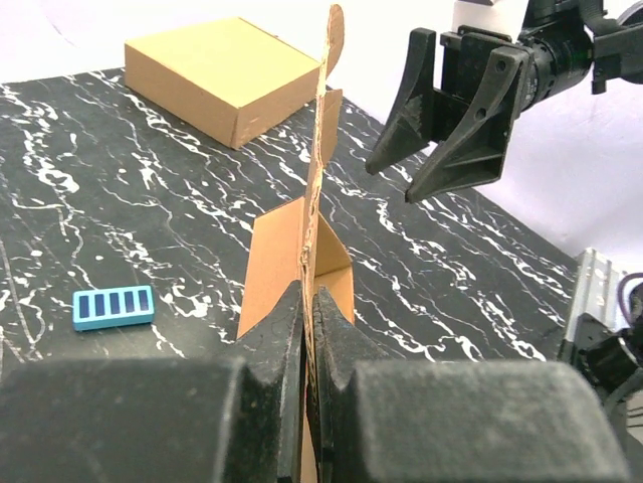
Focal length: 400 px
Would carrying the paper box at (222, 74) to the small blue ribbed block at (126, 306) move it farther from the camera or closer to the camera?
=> Closer
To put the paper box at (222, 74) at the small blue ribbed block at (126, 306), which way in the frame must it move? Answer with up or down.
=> Down
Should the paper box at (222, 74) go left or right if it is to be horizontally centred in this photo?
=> Right
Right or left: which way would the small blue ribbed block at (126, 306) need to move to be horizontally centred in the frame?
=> Right
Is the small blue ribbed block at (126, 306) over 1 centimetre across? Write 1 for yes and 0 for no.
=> 1
